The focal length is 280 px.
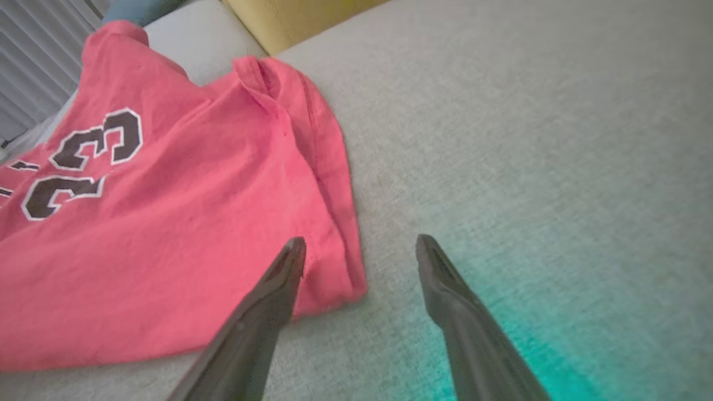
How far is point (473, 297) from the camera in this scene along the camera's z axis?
0.251ft

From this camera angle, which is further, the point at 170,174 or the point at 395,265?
the point at 170,174

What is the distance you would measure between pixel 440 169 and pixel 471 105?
0.156ft

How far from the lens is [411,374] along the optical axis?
88 millimetres

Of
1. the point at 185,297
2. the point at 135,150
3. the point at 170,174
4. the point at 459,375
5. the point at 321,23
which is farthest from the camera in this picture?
the point at 321,23

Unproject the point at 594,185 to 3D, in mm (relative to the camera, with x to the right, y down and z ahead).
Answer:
(91, -14, 103)

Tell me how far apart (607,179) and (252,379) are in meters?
0.14

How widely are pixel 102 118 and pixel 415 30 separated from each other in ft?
0.85

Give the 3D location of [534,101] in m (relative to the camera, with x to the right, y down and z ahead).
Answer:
(0.088, -0.060, 0.134)

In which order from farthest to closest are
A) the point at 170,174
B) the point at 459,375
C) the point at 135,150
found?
the point at 135,150
the point at 170,174
the point at 459,375

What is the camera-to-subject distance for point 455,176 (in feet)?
0.40

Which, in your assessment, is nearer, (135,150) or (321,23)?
(135,150)

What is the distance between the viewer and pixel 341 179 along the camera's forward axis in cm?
13.6

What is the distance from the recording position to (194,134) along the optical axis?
163 millimetres

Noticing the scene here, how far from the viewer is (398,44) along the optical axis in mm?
210

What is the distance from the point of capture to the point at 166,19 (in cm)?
94.5

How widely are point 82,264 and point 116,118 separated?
0.427ft

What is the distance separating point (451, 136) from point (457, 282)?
0.271ft

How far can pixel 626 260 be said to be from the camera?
0.287ft

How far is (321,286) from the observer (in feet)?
0.34

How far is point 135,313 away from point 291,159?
0.10 meters

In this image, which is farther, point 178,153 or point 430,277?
point 178,153

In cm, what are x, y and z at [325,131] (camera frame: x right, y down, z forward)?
(-1.8, -5.2, 15.7)
